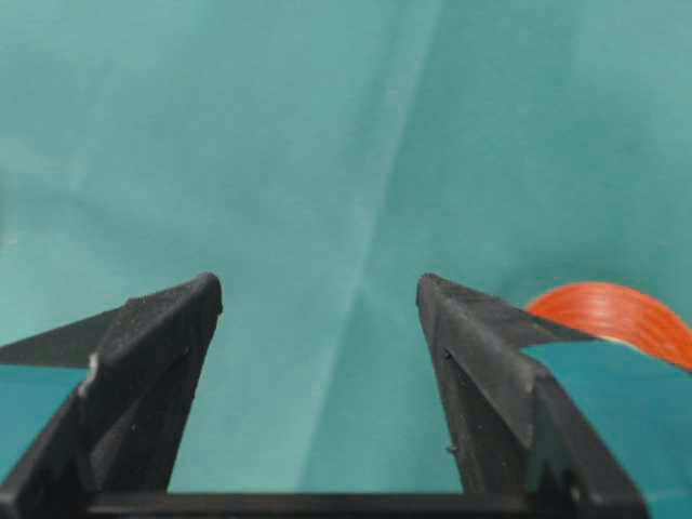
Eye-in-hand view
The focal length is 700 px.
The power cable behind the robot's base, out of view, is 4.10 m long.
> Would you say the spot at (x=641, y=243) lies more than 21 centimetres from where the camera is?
yes
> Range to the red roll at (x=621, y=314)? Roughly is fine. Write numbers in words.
twenty-four centimetres
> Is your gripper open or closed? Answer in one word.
Open
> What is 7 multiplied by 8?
7 multiplied by 8 is 56.
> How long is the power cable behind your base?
4.10 m
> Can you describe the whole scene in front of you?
I'm looking at a teal, cloth-like surface with soft creases, and the two dark fingers of my gripper reach in from the bottom of the view. Near the right finger there is a rounded orange-red object, partly hidden. Flat bright teal areas also show at the lower left and lower right, beside the fingers.
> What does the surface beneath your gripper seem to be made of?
It seems to be made of fabric, as it has soft creases.
